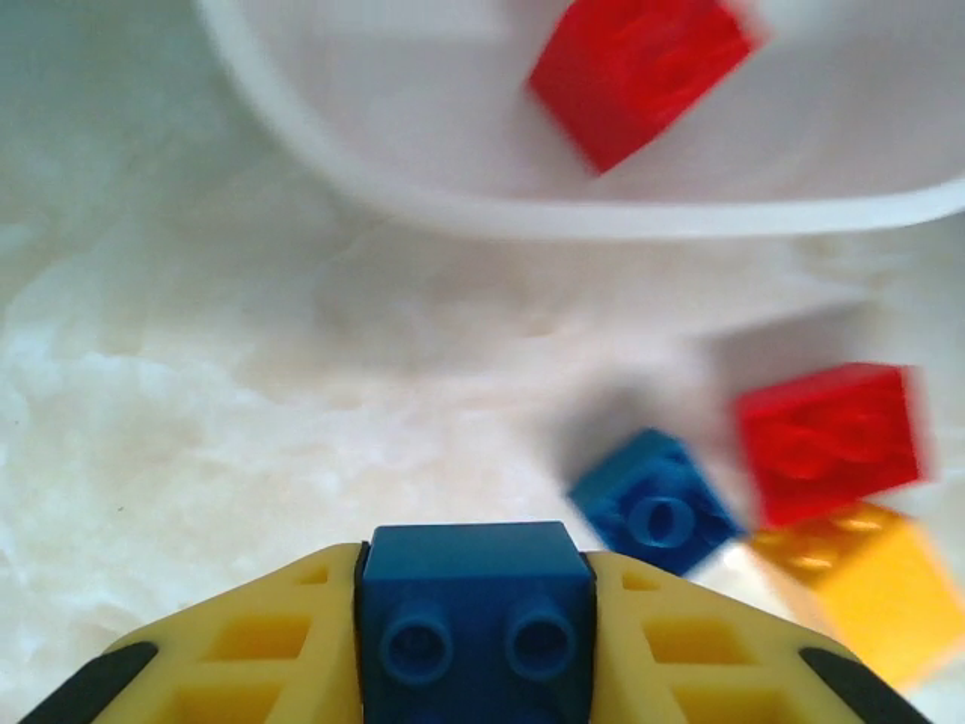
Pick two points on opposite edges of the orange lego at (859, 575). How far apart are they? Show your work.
Real size ≈ 4.5 cm
Edge pixels: (822, 519), (925, 674)
Size in pixels = √((925 − 822)² + (674 − 519)²) = 186 px
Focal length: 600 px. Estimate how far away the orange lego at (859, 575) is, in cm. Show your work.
Distance from the camera = focal length × real size / size in pixels = 600 × 4.5 / 186 = 14.5 cm
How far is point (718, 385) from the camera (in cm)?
17.1
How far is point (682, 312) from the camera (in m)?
0.168
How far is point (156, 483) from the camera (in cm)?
15.7
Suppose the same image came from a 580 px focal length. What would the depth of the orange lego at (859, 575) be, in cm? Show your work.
Distance from the camera = focal length × real size / size in pixels = 580 × 4.5 / 186 = 14.0 cm
